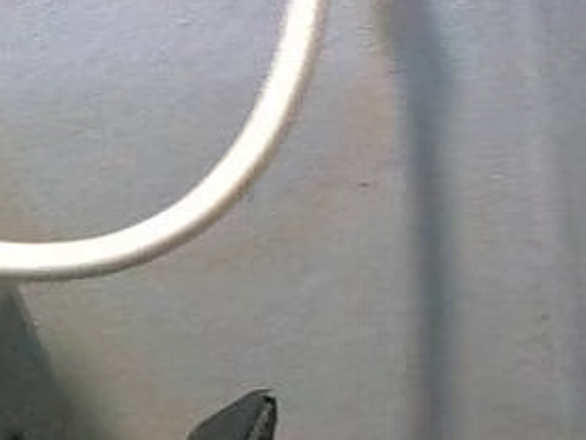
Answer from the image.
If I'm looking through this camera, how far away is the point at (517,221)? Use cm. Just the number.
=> 54.4
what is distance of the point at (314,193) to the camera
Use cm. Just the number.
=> 52.5
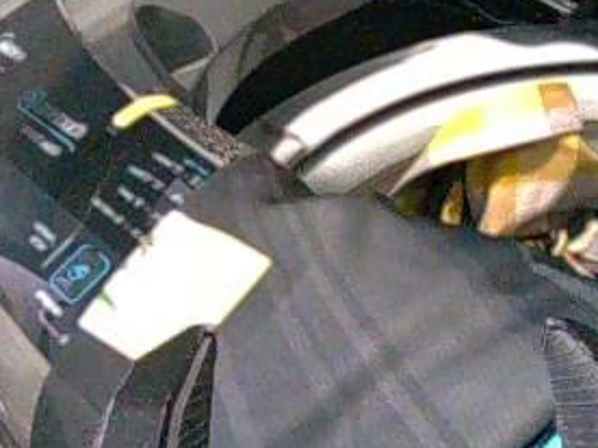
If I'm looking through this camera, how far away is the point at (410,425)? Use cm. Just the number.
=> 17.7
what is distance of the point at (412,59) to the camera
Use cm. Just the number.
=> 52.8
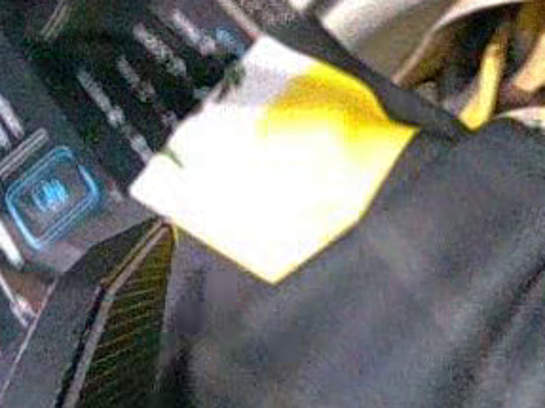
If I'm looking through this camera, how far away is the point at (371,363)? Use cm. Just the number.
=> 11.7
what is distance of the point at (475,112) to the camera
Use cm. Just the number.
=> 38.3
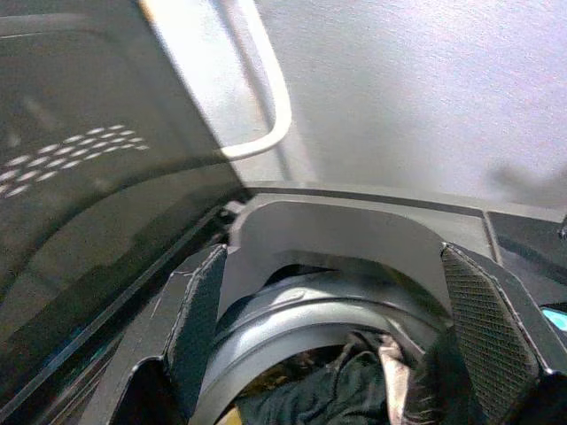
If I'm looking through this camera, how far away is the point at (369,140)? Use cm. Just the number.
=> 71.5
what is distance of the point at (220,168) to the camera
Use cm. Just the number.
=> 41.2
